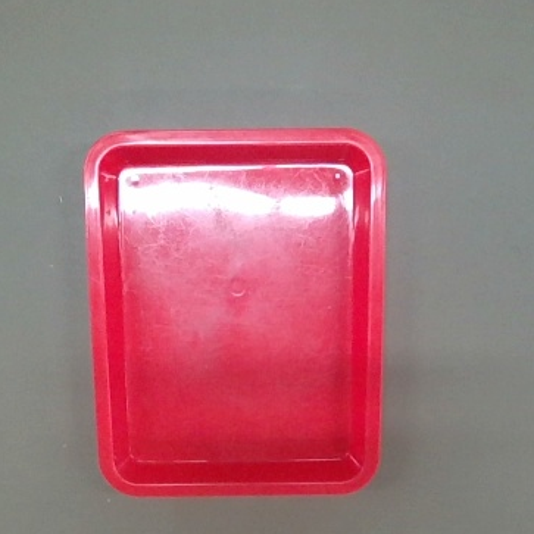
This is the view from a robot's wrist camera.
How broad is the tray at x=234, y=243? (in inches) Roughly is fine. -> About 10 inches across.
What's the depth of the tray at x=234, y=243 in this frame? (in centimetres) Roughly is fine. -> 54 centimetres or so.
